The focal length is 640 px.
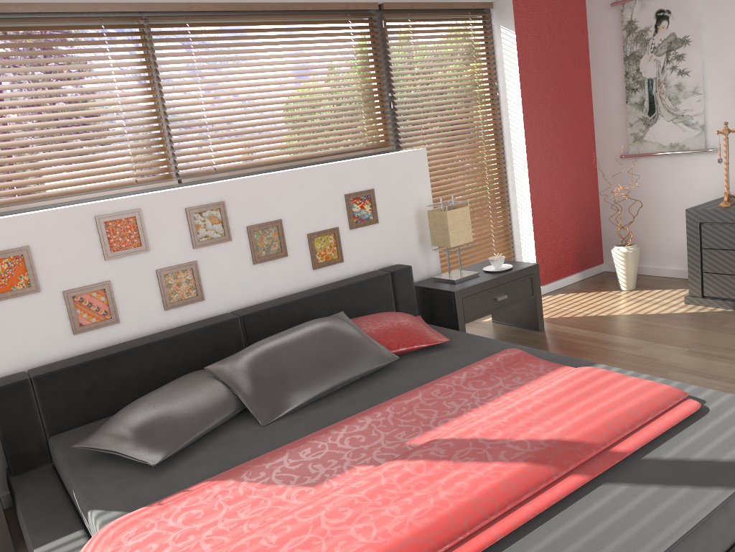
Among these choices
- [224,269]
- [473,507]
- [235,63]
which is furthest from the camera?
[235,63]

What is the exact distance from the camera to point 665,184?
458cm

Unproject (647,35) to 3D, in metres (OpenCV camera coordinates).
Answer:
(1.94, -1.67, 4.42)

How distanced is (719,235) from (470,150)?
1.66 m

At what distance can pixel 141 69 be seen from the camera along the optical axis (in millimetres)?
3157

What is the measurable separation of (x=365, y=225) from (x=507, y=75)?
173 cm

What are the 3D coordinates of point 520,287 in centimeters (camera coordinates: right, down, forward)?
(92, 7, 382)

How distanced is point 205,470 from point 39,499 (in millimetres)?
728

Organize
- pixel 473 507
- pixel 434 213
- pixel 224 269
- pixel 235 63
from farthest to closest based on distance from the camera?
pixel 434 213, pixel 235 63, pixel 224 269, pixel 473 507

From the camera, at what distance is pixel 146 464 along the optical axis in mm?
2223

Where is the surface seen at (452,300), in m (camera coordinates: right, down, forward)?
(0.47, 0.13, 3.53)

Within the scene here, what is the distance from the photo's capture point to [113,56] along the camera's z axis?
3.07 m

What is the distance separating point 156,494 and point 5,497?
1131mm

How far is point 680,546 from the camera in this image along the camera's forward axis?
1.45m

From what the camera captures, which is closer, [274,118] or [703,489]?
[703,489]

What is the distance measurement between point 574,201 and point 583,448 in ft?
11.1

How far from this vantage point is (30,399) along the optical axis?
101 inches

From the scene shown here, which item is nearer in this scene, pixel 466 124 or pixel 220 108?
pixel 220 108

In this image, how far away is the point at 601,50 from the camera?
186 inches

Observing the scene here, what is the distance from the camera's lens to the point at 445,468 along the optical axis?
1.81 m

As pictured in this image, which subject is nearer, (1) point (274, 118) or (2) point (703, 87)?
(1) point (274, 118)

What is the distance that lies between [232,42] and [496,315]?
7.65ft

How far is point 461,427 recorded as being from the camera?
6.73ft
